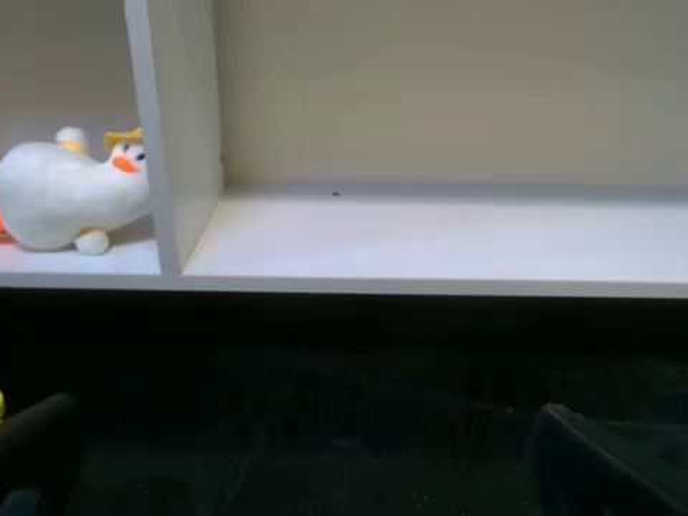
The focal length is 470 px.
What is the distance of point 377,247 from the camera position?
14.08 inches

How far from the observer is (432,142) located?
46.7 cm

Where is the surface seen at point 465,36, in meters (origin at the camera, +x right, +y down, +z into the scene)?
(0.106, -0.196, 0.425)

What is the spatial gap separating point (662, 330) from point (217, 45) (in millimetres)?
437

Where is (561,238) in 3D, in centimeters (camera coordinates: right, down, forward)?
(17.1, -1.5, 38.7)

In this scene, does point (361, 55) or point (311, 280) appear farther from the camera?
point (361, 55)

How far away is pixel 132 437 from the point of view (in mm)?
285

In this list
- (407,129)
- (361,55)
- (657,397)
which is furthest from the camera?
(407,129)

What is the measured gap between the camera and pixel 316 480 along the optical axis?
267 mm

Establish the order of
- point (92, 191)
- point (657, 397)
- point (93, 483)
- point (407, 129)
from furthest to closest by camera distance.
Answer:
point (407, 129), point (657, 397), point (92, 191), point (93, 483)

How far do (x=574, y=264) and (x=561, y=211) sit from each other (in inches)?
4.35

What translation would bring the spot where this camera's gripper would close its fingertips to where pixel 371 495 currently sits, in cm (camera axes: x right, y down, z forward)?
(2.3, 10.1, 16.3)

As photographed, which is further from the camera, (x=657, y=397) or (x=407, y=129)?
(x=407, y=129)

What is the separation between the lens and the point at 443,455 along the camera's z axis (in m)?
0.290

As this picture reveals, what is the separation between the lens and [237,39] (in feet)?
1.336

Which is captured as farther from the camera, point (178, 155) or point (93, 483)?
point (178, 155)

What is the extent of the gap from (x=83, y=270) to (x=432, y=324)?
262 millimetres

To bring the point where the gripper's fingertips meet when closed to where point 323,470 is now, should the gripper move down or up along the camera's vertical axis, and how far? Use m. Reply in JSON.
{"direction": "down", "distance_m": 0.093}

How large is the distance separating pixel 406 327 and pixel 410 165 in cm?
17.6

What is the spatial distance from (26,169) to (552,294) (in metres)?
0.356

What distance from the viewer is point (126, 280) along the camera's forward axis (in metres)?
0.300

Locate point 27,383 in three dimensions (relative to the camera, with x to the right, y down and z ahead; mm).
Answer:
(-229, 91, 320)

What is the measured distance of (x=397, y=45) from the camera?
1.388 ft

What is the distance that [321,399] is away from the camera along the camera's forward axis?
0.323m

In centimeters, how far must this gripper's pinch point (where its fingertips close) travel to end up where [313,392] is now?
23.7

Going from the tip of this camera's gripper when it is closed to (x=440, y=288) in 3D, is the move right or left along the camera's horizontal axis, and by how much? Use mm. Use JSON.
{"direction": "right", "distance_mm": 72}

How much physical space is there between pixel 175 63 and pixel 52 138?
20.3cm
